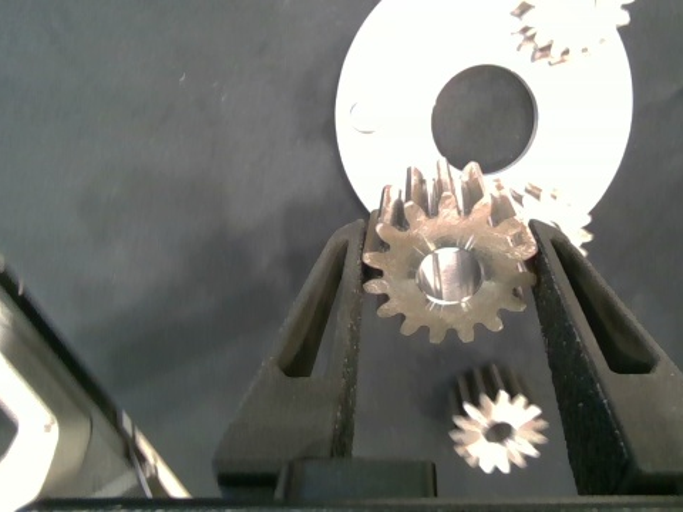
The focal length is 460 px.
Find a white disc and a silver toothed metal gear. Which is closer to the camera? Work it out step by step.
White disc: at (426, 40), depth ≈ 20.3 cm
Silver toothed metal gear: at (498, 435), depth ≈ 24.7 cm
Compare the depths: 20.3 < 24.7
Closer: white disc
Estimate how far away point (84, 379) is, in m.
0.339
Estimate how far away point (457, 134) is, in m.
0.221
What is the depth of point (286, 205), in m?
0.232
